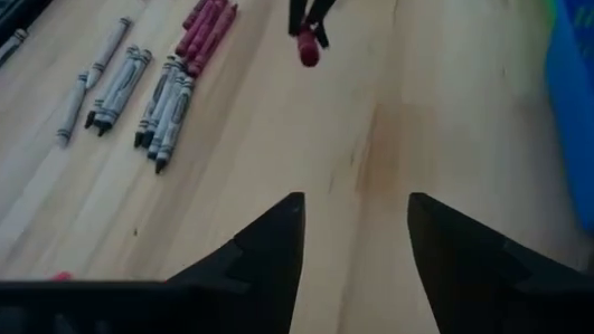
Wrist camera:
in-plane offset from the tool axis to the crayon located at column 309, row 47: Left 19 mm, up 43 mm
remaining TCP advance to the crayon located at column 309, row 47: 61 mm
